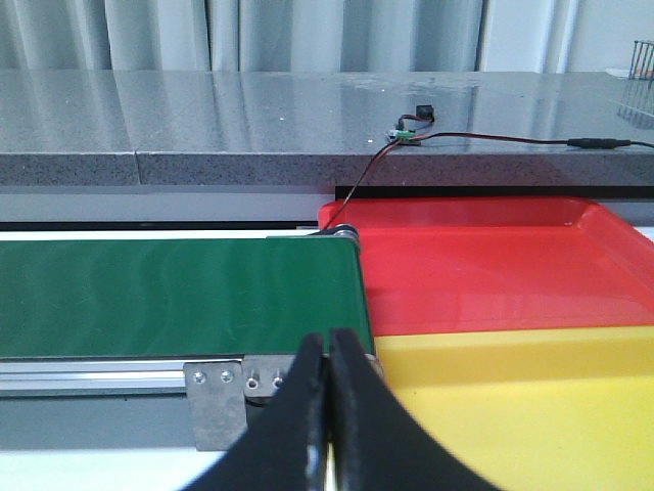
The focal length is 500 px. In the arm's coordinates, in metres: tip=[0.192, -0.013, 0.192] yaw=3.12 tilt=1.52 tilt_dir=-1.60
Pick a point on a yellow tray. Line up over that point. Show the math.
Yellow tray: pixel (544, 409)
Where the gripper would land: below the image
Gap right in the image ≈ 0.140 m
Gap up in the image ≈ 0.173 m
Image right, in the arm's axes = (cos(yaw), sin(yaw)) = (cos(3.12), sin(3.12)) = (-1.000, 0.022)
Image up, in the arm's axes = (-sin(yaw), cos(yaw)) = (-0.022, -1.000)
Move = gap right × image right + gap up × image up = 0.140 × (-1.000, 0.022) + 0.173 × (-0.022, -1.000) = (-0.144, -0.170) m
Goal = tip + move = (0.192, -0.013) + (-0.144, -0.170) = (0.048, -0.183) m
Distance to move = √((-0.144)² + (-0.170)²) = 0.223 m
Lined up before the move (within 0.02 m)? 0.223 ≥ 0.02, so no
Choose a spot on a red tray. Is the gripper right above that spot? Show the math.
Red tray: pixel (457, 265)
Where the gripper would land: below the image
Gap right in the image ≈ 0.130 m
Gap up in the image ≈ 0.371 m
Image right, in the arm's axes = (cos(yaw), sin(yaw)) = (cos(3.12), sin(3.12)) = (-1.000, 0.022)
Image up, in the arm's axes = (-sin(yaw), cos(yaw)) = (-0.022, -1.000)
Move = gap right × image right + gap up × image up = 0.130 × (-1.000, 0.022) + 0.371 × (-0.022, -1.000) = (-0.138, -0.368) m
Goal = tip + move = (0.192, -0.013) + (-0.138, -0.368) = (0.054, -0.381) m
Distance to move = √((-0.138)² + (-0.368)²) = 0.393 m
Lined up (within 0.02 m)? 0.393 ≥ 0.02, so no
